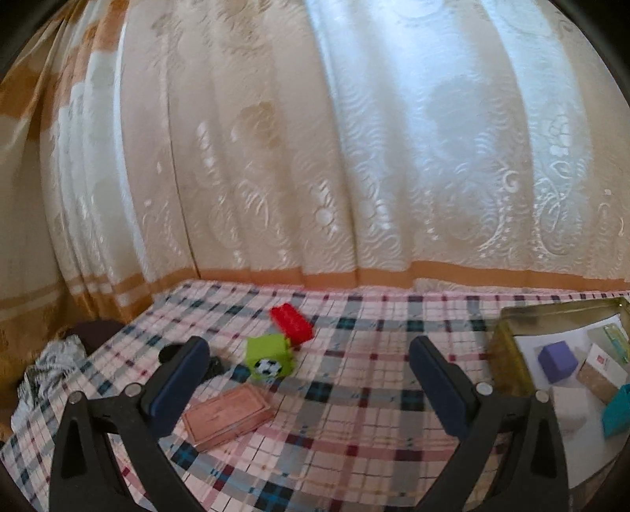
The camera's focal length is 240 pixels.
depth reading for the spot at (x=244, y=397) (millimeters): 181
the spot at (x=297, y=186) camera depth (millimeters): 311
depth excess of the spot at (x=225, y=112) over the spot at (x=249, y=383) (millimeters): 94
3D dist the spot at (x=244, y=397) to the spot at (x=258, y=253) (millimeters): 254
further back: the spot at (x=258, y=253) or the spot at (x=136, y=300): spot at (x=136, y=300)
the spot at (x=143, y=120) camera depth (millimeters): 310
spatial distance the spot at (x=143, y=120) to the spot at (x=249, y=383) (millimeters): 479
